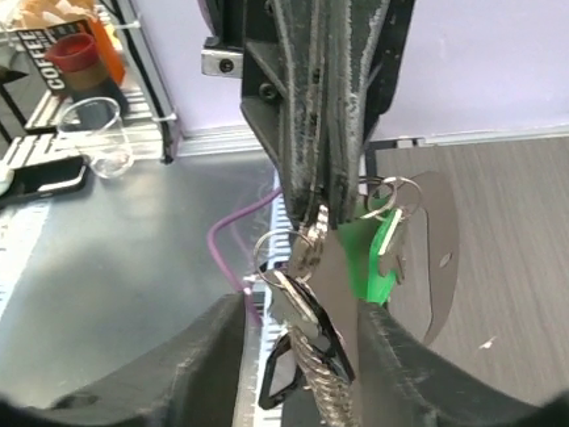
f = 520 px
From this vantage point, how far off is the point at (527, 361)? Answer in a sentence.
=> Seen from the camera, the point at (527, 361) lies at a depth of 49.5 cm.
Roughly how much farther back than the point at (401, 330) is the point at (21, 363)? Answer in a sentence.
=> Behind the point at (401, 330), at a greater camera distance, sits the point at (21, 363), by 48.3 cm.
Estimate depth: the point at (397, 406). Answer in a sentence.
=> From the viewpoint of this photo, the point at (397, 406) is 7.7 cm away.
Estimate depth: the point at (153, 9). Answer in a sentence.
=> From the viewpoint of this photo, the point at (153, 9) is 69.1 cm away.
